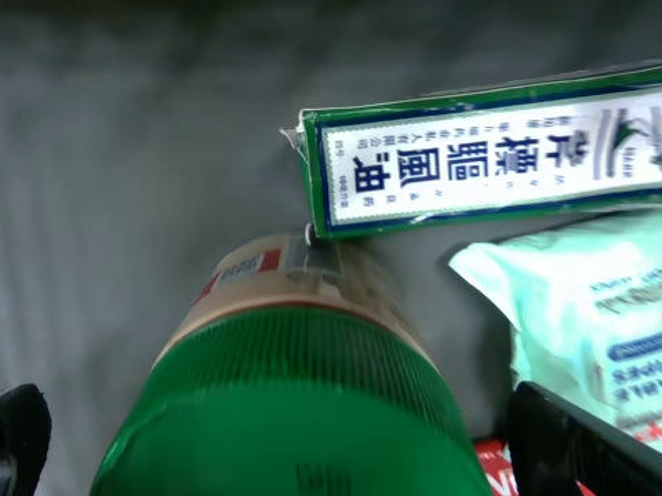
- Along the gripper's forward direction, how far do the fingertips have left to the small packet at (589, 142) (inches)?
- Around 1.3in forward.
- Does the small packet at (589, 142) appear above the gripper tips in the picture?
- Yes.
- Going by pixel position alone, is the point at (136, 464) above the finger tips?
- No.
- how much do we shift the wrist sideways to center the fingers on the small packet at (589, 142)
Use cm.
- About 7.3cm to the right, I think.
